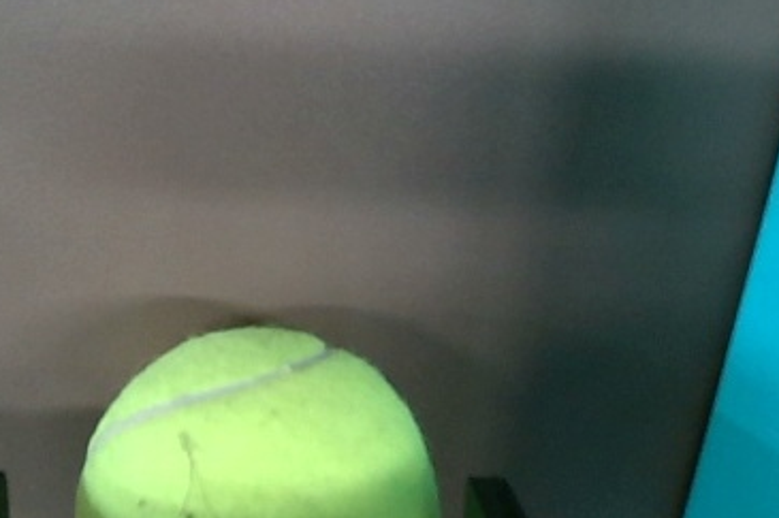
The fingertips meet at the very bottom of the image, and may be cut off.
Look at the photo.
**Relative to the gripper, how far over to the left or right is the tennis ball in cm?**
right 0.4

